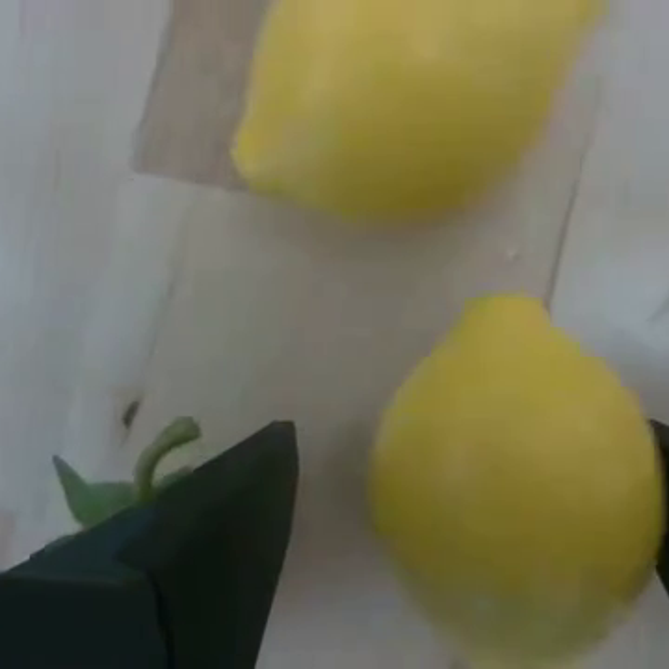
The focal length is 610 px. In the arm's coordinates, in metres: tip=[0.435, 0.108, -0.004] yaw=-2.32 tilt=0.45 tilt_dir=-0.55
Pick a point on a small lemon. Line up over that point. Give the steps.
Small lemon: pixel (515, 472)
Spot straight below the gripper: (461, 441)
Offset right in the picture: about 0.007 m
Offset up in the picture: about -0.002 m
Picture right, in the arm's axes = (cos(yaw), sin(yaw)) = (cos(-2.32), sin(-2.32)) = (-0.681, -0.732)
Picture up, in the arm's axes = (-sin(yaw), cos(yaw)) = (0.732, -0.681)
Move = offset right * picture right + offset up * picture up = 0.007 * (-0.681, -0.732) + (-0.002) * (0.732, -0.681) = (-0.006, -0.004) m
Target = tip + move = (0.435, 0.108) + (-0.006, -0.004) = (0.429, 0.104) m
Length of the move = sqrt((-0.006)^2 + (-0.004)^2) = 0.007 m
Lined up before moving (within 0.02 m)? 0.007 < 0.02, so yes
